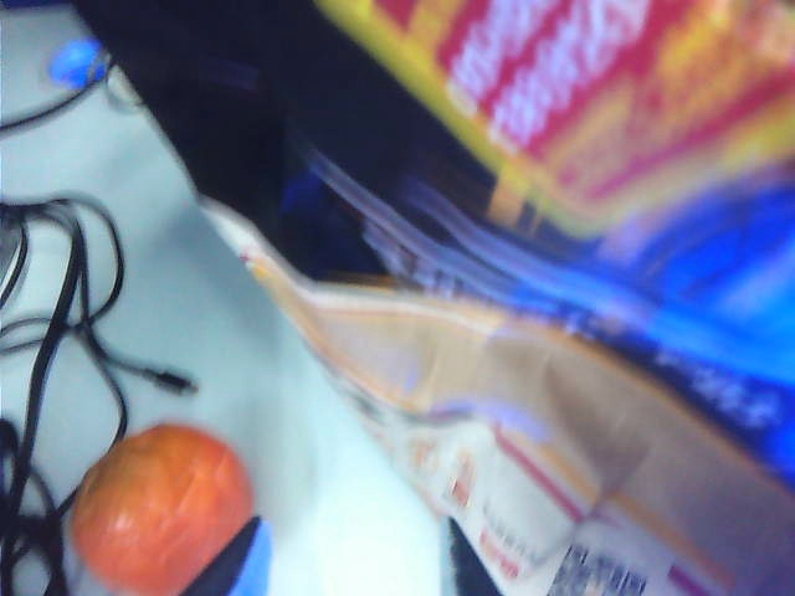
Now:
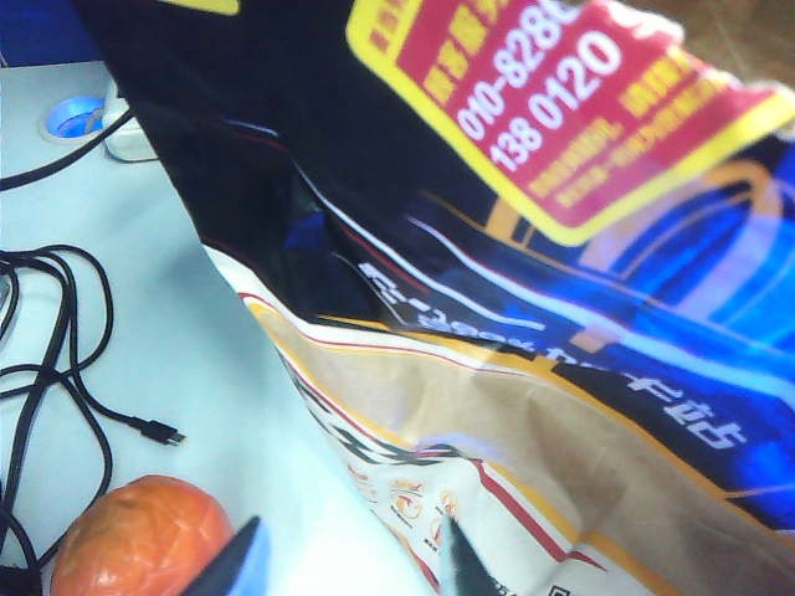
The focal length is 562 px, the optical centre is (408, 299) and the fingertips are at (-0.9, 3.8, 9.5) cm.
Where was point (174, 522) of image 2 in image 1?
[189, 471]
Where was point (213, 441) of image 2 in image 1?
[227, 392]
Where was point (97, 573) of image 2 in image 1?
[114, 518]
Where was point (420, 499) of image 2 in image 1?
[436, 458]
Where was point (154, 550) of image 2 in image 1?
[169, 498]
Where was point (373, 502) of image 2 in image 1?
[390, 457]
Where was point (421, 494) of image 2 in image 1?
[437, 453]
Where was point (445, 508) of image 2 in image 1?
[462, 467]
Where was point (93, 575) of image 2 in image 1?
[110, 521]
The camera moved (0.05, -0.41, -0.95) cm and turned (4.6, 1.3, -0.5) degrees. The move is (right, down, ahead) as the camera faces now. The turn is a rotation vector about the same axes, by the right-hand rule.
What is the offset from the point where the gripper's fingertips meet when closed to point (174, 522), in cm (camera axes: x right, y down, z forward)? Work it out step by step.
Same point in image 1: (189, 471)
Lens distortion: small
With the camera's turn undone = (189, 471) rotated by (-4.6, -1.3, 0.5) degrees = (166, 522)
Shift in x = 166 − 174 = -8 px, too small to triangulate
Depth by eye ≈ 24.3 cm
Right of the camera = (x − centre x) × depth / focal length = (174 − 408) × 24.3 / 562 = -10.1 cm
Down from the camera = (y − centre y) × depth / focal length = (522 − 299) × 24.3 / 562 = 9.6 cm
Offset = (right, down, depth) − fingertips = (-10.1, 9.6, 24.3) − (-0.9, 3.8, 9.5) = (-9.2, 5.8, 14.8) cm
Between the fingers? no
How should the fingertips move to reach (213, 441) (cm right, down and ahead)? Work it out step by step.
Same point in image 1: (227, 392)
Lens distortion: small
With the camera's turn undone = (227, 392) rotated by (-4.6, -1.3, 0.5) degrees = (209, 438)
Shift in x = 209 − 213 = -4 px, too small to triangulate
Depth by eye ≈ 33.3 cm
Right of the camera = (x − centre x) × depth / focal length = (213 − 408) × 33.3 / 562 = -11.6 cm
Down from the camera = (y − centre y) × depth / focal length = (441 − 299) × 33.3 / 562 = 8.4 cm
Offset = (right, down, depth) − fingertips = (-11.6, 8.4, 33.3) − (-0.9, 3.8, 9.5) = (-10.7, 4.6, 23.8) cm
Between the fingers? no
